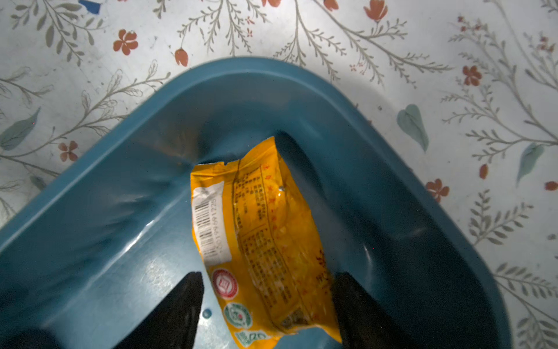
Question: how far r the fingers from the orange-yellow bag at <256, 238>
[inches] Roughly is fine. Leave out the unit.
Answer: 1

